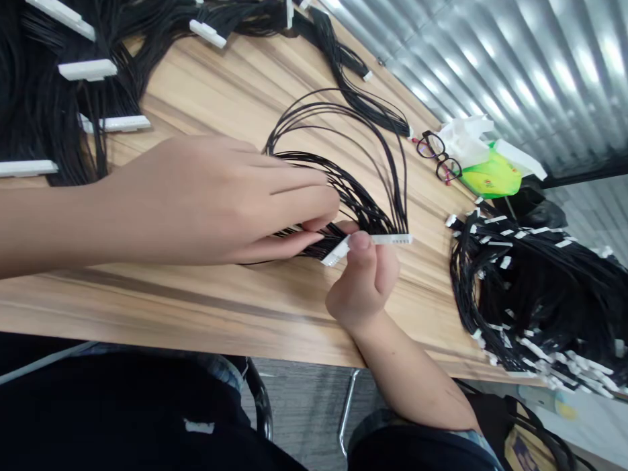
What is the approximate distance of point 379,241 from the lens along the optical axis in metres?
0.142

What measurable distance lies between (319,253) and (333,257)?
11 millimetres

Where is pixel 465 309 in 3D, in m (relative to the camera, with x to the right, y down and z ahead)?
(0.251, 0.163, 0.384)

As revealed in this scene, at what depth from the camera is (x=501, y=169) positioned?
43.3cm

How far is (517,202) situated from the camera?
53.2cm

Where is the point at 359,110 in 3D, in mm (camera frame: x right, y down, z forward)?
(66, -243, 313)

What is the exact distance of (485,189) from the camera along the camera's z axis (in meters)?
0.475

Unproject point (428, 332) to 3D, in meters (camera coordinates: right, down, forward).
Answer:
(0.166, 0.188, 0.333)

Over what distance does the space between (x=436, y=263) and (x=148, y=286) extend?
0.394 metres

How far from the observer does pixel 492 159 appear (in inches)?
16.37

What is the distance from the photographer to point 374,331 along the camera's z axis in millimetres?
182

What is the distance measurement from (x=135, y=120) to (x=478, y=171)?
0.535 m

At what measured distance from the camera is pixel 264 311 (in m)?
0.193

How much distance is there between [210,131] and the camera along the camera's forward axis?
185 millimetres

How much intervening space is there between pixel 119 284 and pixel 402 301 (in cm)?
31.9

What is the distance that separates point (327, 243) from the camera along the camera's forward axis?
14.9 cm
